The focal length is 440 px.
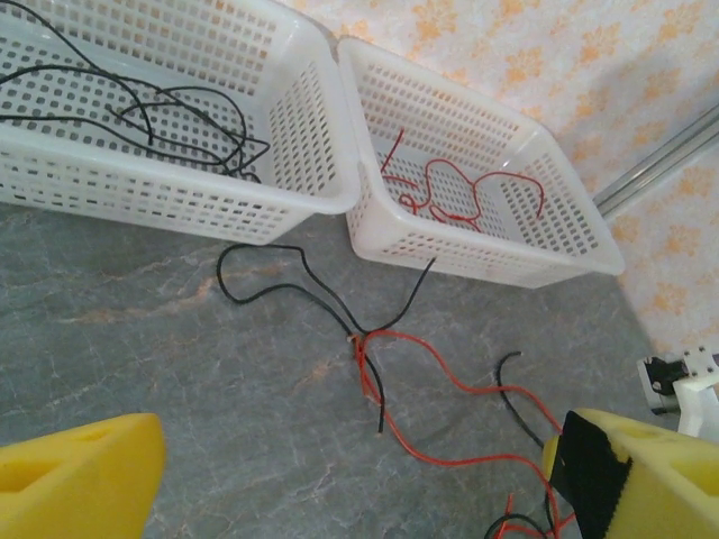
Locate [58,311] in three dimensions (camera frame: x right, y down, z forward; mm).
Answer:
(-195, 27, 289)

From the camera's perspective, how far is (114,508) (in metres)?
0.078

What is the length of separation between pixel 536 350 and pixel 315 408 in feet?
0.979

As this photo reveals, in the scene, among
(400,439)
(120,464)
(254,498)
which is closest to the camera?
(120,464)

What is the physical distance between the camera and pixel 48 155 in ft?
0.783

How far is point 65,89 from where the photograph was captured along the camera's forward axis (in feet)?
1.250

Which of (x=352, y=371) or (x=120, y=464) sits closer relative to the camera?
(x=120, y=464)

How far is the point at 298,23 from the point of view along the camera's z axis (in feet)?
1.462

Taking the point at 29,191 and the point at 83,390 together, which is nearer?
the point at 83,390

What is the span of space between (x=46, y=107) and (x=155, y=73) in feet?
0.379

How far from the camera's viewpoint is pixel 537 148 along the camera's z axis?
0.623 meters

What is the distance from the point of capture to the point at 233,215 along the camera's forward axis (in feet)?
1.078

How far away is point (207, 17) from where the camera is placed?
43.0 cm

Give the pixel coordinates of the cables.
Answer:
(362, 337)

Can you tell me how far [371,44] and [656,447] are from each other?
1.691 feet

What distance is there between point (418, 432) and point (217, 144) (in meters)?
0.328

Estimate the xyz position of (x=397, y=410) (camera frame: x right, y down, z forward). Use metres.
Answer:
(0.037, 0.119, 0.376)

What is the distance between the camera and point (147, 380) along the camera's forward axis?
29.3cm
